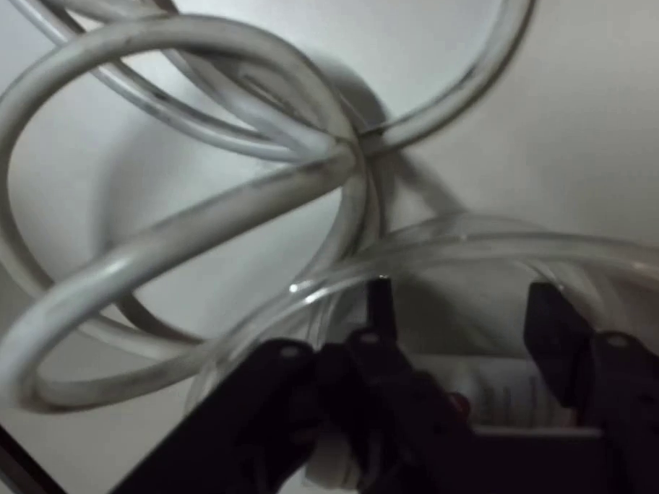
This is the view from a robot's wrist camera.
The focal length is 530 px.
Input: Depth to point 120,76, please. I need it in millimeters. Answer in JSON.
Output: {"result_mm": 181}
Input: Tell me the distance from the viewpoint to point 343,302. I need it in millimeters. Answer in JSON.
Output: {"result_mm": 178}
Input: What's the depth to point 324,379 in millimeters? Answer in JSON.
Output: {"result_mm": 117}
Input: So how far away from us is point 132,440 in this picture in millimeters? Answer in JSON.
Output: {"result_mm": 214}
